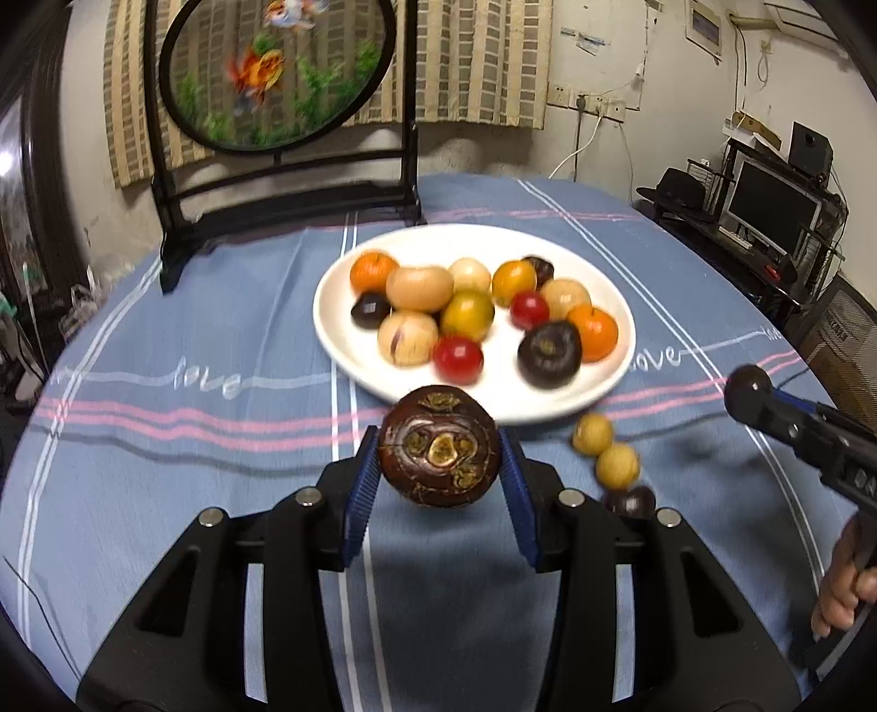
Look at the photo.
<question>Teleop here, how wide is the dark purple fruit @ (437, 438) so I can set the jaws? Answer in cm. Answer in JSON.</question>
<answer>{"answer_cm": 4.0}</answer>
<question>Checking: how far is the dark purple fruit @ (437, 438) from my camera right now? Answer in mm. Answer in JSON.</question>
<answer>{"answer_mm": 105}</answer>
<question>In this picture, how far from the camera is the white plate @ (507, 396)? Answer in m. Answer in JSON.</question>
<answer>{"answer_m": 0.216}</answer>
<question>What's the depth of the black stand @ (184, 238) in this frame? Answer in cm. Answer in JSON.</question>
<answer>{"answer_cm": 35.5}</answer>
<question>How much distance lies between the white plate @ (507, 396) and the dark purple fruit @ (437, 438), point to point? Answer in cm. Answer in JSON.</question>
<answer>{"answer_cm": 12.0}</answer>
